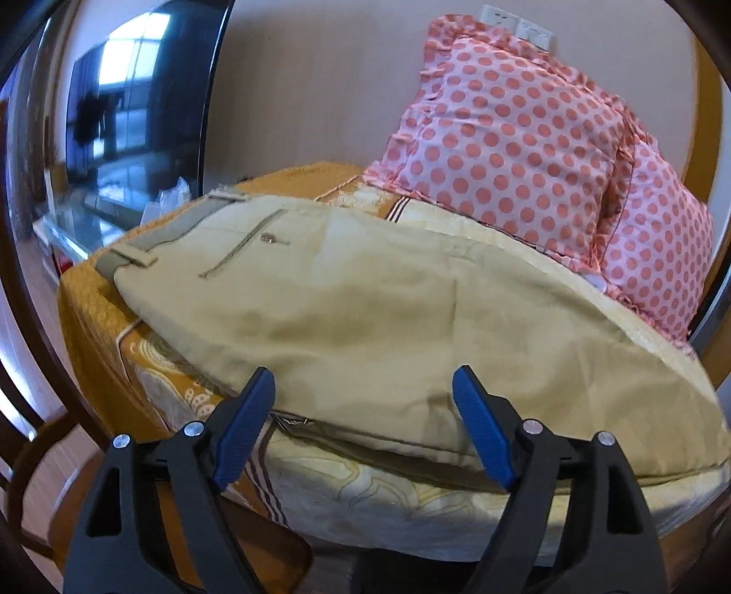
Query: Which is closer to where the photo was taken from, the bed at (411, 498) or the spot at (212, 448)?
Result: The spot at (212, 448) is closer to the camera.
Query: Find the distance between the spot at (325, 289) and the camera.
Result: Estimated at 17.3 cm.
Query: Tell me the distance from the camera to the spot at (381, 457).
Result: About 11.3 cm.
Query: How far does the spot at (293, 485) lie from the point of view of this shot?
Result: I'd say 11.8 cm.
